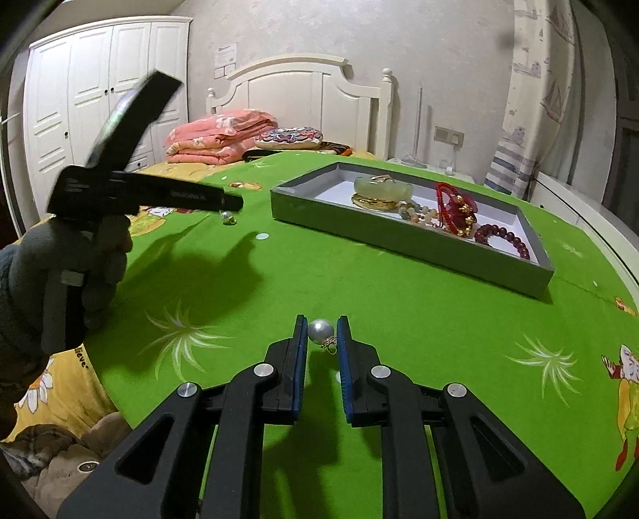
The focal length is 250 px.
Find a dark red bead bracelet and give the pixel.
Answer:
(502, 232)

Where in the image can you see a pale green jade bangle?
(382, 189)

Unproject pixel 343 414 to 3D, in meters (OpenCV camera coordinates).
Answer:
(0.010, 0.072, 0.102)

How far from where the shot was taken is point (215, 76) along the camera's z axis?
1537 millimetres

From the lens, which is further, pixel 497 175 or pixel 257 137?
pixel 257 137

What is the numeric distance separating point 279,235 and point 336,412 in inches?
6.83

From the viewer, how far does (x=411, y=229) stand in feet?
0.629

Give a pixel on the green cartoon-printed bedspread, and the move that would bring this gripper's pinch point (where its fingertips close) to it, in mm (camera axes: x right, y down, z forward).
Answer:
[399, 311], offset (51, -4, 27)

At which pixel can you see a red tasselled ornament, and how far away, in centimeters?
[455, 207], 24.1 centimeters

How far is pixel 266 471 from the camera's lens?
0.251ft

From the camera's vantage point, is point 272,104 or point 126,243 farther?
point 272,104

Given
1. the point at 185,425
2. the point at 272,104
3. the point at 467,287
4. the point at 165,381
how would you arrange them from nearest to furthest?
the point at 185,425 → the point at 165,381 → the point at 467,287 → the point at 272,104

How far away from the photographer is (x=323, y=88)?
1256 mm

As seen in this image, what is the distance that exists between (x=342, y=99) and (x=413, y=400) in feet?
5.183

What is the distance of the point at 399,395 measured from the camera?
62mm

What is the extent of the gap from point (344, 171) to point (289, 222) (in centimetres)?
16.5

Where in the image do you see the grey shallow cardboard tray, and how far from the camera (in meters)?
[399, 243], 0.205 meters

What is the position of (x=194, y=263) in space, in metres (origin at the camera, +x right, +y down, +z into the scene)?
(-0.113, -0.001, 0.199)

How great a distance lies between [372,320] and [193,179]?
118.9cm

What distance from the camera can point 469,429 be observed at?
45 millimetres

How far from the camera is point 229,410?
5.5cm

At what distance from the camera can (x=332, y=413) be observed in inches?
4.05
